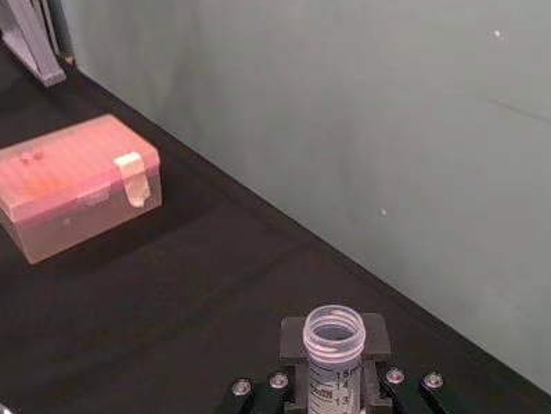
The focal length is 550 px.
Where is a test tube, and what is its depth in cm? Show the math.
Location: (332, 352)
Edge pixels: (309, 374), (359, 374)
Span in the image = 359 − 309 = 50 px
Actual span ≈ 1.3 cm
Depth = focal length × actual span ÷ span in the image = 550 × 1.3 ÷ 50 = 14.3 cm
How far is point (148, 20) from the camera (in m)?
1.206
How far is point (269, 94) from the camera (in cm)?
99.3
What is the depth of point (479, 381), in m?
0.333
